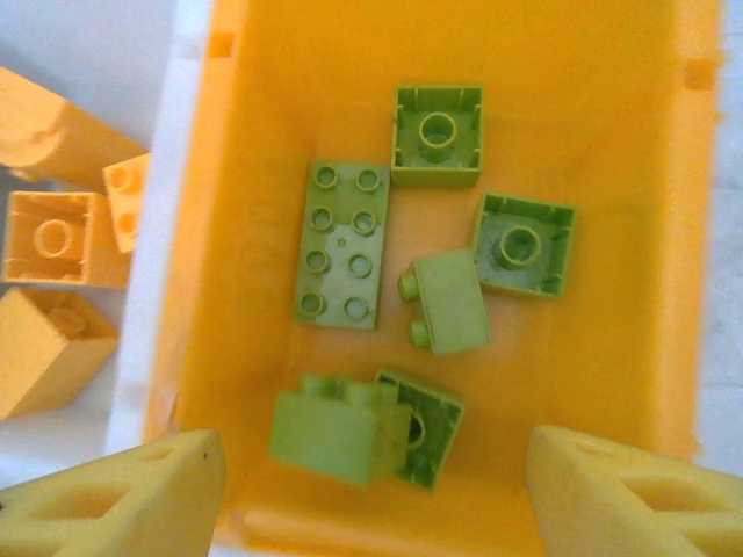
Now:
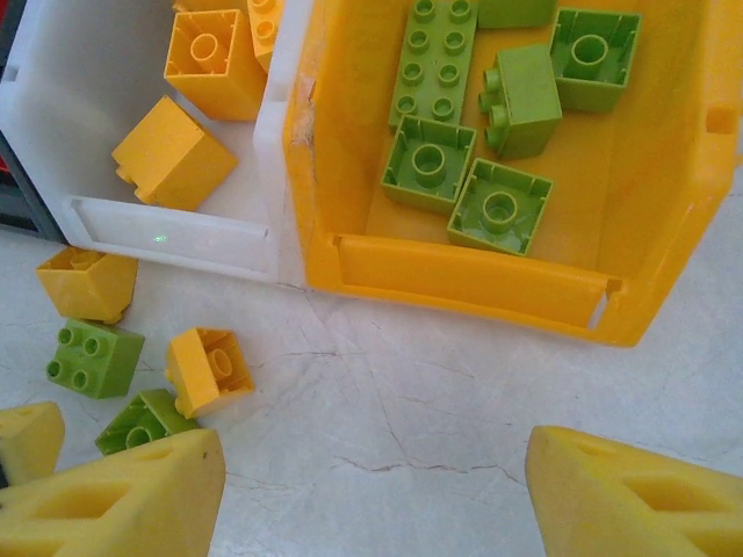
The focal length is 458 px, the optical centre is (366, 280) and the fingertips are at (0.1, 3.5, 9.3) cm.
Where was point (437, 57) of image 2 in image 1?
[344, 238]
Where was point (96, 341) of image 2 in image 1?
out of view
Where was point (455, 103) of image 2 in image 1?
[369, 302]
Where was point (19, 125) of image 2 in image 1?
out of view
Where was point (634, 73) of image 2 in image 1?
[570, 273]
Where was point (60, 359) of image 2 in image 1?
out of view
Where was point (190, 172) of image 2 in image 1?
[56, 379]
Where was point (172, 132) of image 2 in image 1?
[24, 344]
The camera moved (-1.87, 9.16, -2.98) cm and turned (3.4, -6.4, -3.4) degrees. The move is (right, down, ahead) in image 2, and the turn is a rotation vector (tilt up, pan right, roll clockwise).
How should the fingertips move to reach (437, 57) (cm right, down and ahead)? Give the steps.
In image 1: (344, 238)
Lens distortion: small
Without the rotation = (344, 238) rotated by (-3.4, 6.4, 3.4) degrees = (397, 266)
Shift in y = 266 - 57 = 209 px
Pixels from centre = 266 - 280 = -14 px
Depth = (focal length · move down - pixels from centre · move ahead) / shift = (458 · 9.16 - (-14) · (-2.98)) / 209 = (4195.28 - 41.72) / 209 = 4153.56 / 209 = 19.9 cm
Right of the camera = (x - centre x) · depth / focal length = (437 - 366) · 19.9 / 458 = 3.1 cm
Down from the camera = (y - centre y) · depth / focal length = (57 - 280) · 19.9 / 458 = -9.7 cm
From the fingertips = (right, down, depth) - fingertips = (3.1, -9.7, 19.9) - (0.1, 3.5, 9.3) = (3.0, -13.2, 10.6) cm
If I closed now, would that point be between the fingertips? no
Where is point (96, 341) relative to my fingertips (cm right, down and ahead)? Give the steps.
In image 1: out of view, so can't triangulate
Estimated depth ≈ 21.0 cm
Right of the camera ≈ -12.5 cm
Down from the camera ≈ 2.9 cm
From the fingertips = (right, down, depth) - fingertips = (-12.5, 2.9, 21.0) - (0.1, 3.5, 9.3) = (-12.6, -0.6, 11.7) cm
If I closed now, would that point be between the fingertips? no
